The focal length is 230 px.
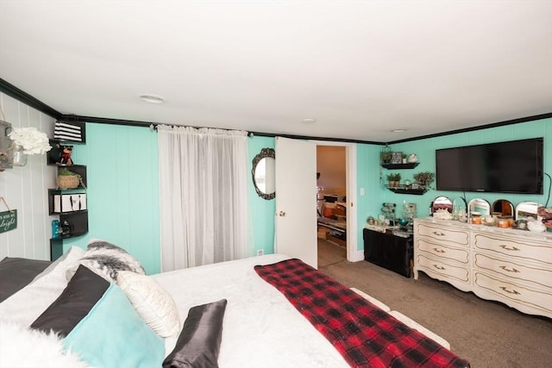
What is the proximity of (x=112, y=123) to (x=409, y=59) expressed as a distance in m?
2.89

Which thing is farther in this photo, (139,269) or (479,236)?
(479,236)

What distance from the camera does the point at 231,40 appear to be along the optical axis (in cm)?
113

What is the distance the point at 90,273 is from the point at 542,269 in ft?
12.1

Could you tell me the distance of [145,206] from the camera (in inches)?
109

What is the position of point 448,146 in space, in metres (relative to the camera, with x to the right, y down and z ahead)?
(2.61, -0.56, 3.49)

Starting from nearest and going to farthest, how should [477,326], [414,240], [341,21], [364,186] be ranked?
[341,21] → [477,326] → [414,240] → [364,186]

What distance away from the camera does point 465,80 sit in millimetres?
1631

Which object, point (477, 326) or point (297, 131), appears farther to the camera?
point (297, 131)

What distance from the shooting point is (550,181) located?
2.53 metres

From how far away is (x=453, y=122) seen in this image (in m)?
2.91

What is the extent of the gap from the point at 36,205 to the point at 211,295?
1.71 meters

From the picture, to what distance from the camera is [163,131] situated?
2.77 m

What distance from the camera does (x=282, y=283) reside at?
1.94 m

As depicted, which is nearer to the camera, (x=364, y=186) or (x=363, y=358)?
(x=363, y=358)

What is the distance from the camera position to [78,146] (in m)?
2.51

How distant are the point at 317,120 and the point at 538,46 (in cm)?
175

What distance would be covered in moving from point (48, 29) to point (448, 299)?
4.19 meters

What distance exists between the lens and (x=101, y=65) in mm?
1363

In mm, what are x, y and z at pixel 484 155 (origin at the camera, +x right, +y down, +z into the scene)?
(2736, -374, 3021)

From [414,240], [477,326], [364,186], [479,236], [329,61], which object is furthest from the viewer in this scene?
[364,186]

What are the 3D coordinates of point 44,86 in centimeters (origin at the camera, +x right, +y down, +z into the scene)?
(-168, -71, 167)

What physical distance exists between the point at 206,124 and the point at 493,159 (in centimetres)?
366
